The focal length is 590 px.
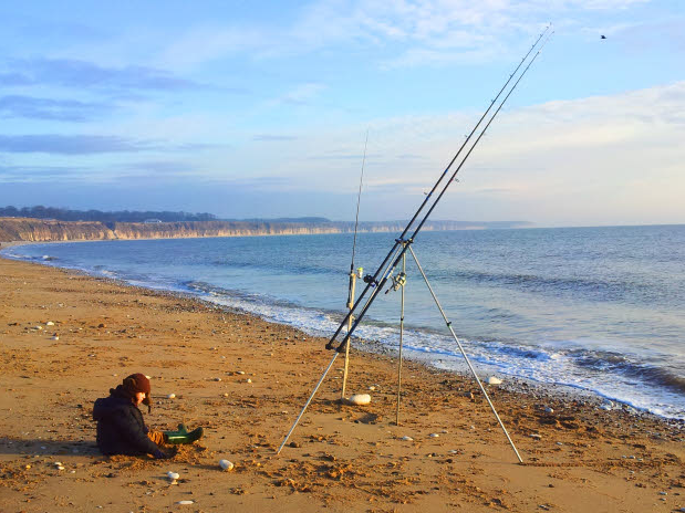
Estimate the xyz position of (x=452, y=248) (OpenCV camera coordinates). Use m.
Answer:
(14.30, -1.08, 77.06)

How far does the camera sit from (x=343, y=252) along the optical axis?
72.1 m

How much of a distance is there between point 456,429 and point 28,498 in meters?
4.45

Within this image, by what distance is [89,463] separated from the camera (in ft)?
16.5

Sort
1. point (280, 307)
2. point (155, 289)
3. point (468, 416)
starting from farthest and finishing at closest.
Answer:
1. point (155, 289)
2. point (280, 307)
3. point (468, 416)

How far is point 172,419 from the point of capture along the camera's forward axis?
661 centimetres

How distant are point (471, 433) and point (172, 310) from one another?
1279cm

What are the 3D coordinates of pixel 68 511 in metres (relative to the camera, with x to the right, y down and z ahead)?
(-1.95, 1.81, 4.14)

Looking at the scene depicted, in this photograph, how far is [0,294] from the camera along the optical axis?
19.2m

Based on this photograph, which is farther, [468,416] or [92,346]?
[92,346]

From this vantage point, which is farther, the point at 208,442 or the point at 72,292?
the point at 72,292

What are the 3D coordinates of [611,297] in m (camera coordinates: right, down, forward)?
(10.01, 1.55, 22.06)

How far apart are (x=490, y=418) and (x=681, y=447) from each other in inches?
81.9

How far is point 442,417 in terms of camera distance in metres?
7.36

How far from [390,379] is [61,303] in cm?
1240

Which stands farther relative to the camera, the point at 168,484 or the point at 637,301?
the point at 637,301

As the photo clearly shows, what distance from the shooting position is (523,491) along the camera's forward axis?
503 cm

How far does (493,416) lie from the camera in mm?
7579

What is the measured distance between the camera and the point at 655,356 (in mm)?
11617

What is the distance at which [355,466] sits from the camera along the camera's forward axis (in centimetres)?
539

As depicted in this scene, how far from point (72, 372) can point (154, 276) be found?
2722cm

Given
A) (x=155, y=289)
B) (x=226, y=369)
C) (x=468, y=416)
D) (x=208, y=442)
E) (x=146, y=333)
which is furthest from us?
(x=155, y=289)

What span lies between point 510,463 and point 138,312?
13.2 m
